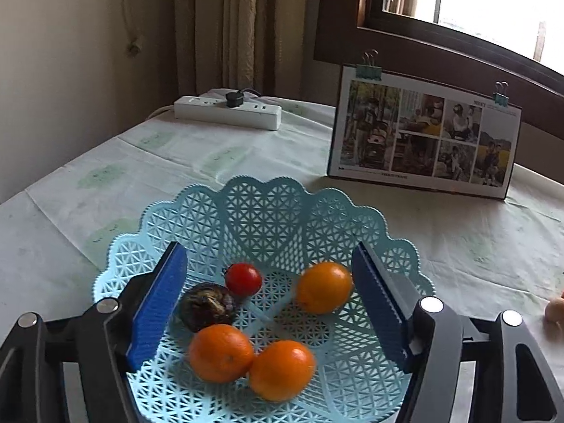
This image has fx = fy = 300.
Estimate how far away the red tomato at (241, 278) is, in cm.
22.1
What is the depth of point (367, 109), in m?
0.343
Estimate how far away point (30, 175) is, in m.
0.524
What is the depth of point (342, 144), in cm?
35.8
